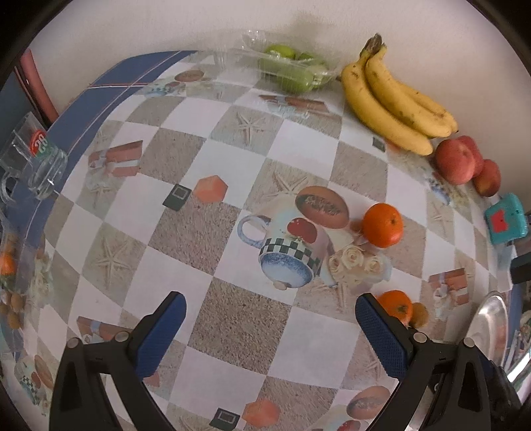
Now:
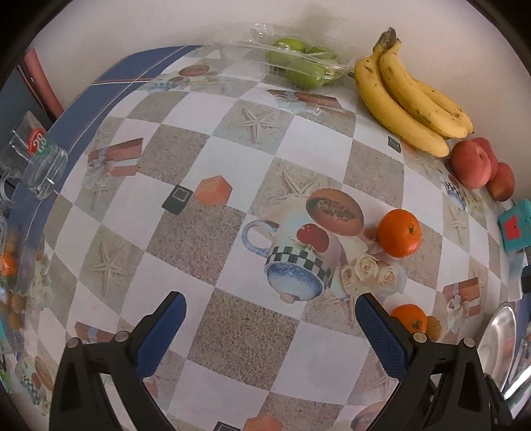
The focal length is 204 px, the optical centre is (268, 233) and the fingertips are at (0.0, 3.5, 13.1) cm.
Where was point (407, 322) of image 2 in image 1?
[392, 306]
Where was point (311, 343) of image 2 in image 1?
[303, 327]
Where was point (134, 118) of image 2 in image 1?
[133, 121]
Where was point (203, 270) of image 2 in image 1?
[202, 261]
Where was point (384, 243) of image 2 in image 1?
[368, 235]
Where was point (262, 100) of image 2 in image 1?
[254, 105]
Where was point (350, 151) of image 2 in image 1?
[337, 151]
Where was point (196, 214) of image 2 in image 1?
[195, 210]
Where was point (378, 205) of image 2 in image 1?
[362, 200]
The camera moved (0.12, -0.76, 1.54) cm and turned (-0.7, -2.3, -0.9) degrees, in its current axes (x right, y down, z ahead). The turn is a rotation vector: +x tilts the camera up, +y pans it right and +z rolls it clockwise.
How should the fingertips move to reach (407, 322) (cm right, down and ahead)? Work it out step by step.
In image 1: (392, 306)
Lens distortion: too large to triangulate
Depth ≈ 11.5 cm
Right of the camera ≈ 10.2 cm
Down from the camera ≈ 6.6 cm
Offset = (right, down, depth) - fingertips = (10.2, 6.6, 11.5) - (0.0, 3.5, 13.1) = (10.2, 3.1, -1.6) cm
Between the fingers? no
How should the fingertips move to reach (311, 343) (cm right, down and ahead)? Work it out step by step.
In image 1: (303, 327)
Lens distortion: too large to triangulate
Depth ≈ 13.4 cm
Right of the camera ≈ 3.1 cm
Down from the camera ≈ 8.2 cm
Offset = (right, down, depth) - fingertips = (3.1, 8.2, 13.4) - (0.0, 3.5, 13.1) = (3.1, 4.7, 0.3) cm
Between the fingers? no
